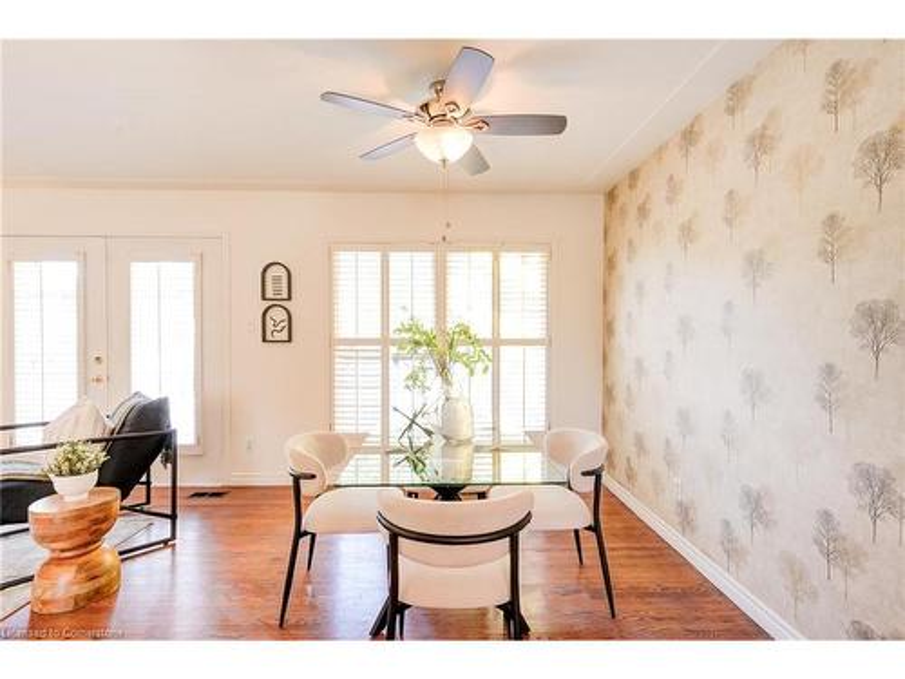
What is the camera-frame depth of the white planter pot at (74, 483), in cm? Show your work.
Opposite edges: (51, 481), (98, 475)
Actual size parallel to the image plane ≈ 23.6 cm
Apparent size = √((98 - 51)² + (481 - 475)²) = 47 px
Focal length ≈ 440 px
Distance from the camera = focal length × actual size / apparent size = 440 × 23.6 / 47 = 220.9 cm
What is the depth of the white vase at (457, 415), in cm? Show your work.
Opposite edges: (456, 393), (456, 444)
Actual size parallel to the image plane ≈ 27.3 cm
Apparent size = 444 - 393 = 51 px
Distance from the camera = focal length × actual size / apparent size = 440 × 27.3 / 51 = 235.5 cm
